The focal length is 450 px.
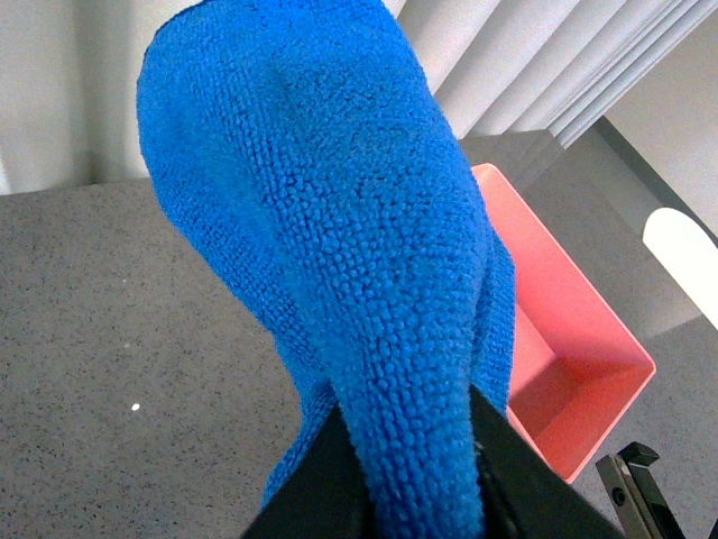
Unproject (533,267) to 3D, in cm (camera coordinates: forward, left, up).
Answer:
(56.1, -22.0, 1.0)

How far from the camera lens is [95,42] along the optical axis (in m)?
0.380

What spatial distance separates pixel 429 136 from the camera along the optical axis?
0.097 metres

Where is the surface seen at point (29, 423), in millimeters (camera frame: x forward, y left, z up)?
(328, 243, -109)

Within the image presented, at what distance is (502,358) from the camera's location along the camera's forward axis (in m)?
0.115

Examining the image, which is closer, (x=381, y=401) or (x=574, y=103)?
(x=381, y=401)

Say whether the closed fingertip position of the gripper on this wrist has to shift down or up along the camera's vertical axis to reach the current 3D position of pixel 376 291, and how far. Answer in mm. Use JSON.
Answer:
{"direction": "up", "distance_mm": 19}

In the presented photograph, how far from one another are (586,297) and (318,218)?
51.8 centimetres

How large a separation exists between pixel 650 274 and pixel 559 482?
915mm

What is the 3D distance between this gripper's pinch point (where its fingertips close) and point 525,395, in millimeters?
474

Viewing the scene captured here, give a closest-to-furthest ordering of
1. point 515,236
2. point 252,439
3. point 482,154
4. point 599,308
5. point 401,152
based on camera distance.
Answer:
point 401,152 < point 252,439 < point 599,308 < point 515,236 < point 482,154

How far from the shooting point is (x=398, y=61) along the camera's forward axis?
4.44 inches

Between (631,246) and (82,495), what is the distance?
0.922m

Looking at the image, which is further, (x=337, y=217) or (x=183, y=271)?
(x=183, y=271)

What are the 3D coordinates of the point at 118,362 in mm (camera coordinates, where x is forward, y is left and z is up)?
(379, 204, -73)

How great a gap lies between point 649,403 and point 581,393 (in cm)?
14.1

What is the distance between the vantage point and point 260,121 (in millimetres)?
101

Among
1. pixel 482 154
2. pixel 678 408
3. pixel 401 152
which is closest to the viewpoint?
pixel 401 152

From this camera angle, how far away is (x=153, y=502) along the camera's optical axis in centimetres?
33.5

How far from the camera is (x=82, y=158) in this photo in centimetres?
47.6

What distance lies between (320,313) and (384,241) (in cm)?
1.7

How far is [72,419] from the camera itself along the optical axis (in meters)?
0.341

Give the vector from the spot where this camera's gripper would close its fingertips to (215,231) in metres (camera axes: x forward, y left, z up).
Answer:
(0.016, 0.046, 0.033)

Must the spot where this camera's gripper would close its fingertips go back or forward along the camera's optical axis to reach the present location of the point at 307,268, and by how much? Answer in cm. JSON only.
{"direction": "back", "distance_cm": 2.1}

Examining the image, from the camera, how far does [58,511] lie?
12.16 inches
